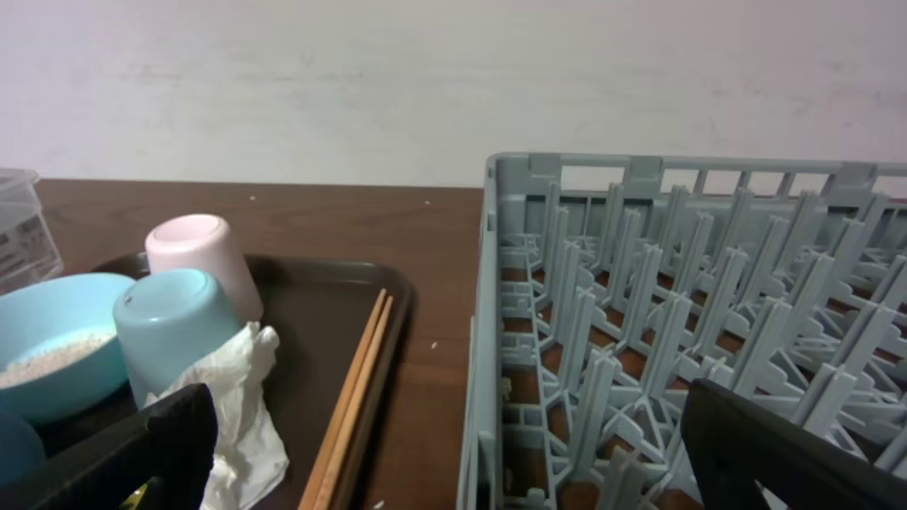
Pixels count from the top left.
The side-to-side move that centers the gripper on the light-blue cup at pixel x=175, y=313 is 150mm to the left.
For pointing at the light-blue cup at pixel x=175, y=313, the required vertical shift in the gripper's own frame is down.
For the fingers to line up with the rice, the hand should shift 298mm to the left.
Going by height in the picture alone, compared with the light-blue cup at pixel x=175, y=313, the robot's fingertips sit lower.
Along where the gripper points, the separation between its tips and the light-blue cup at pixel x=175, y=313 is 140mm.
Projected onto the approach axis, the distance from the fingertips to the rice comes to 189mm.
